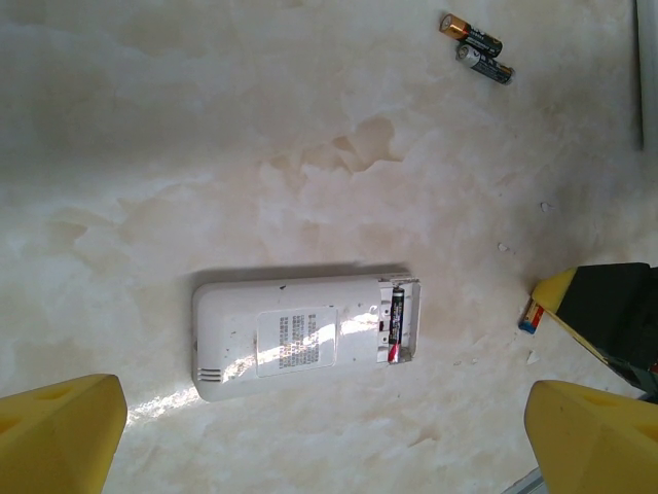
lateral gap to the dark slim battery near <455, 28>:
0.074 m right
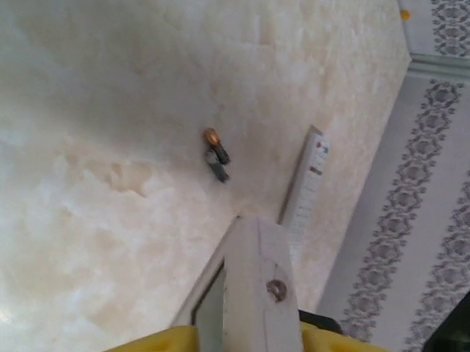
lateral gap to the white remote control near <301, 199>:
0.065 m right
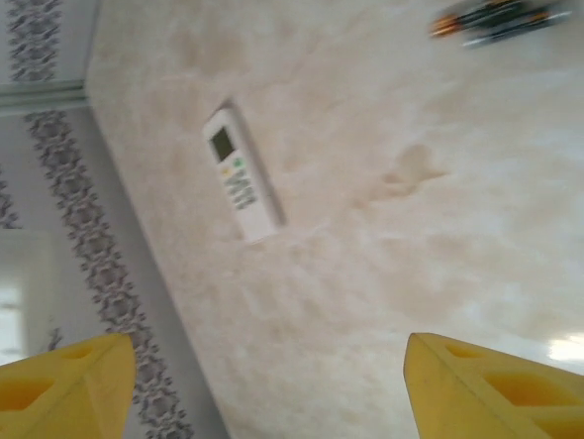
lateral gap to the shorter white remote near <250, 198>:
0.015 m left
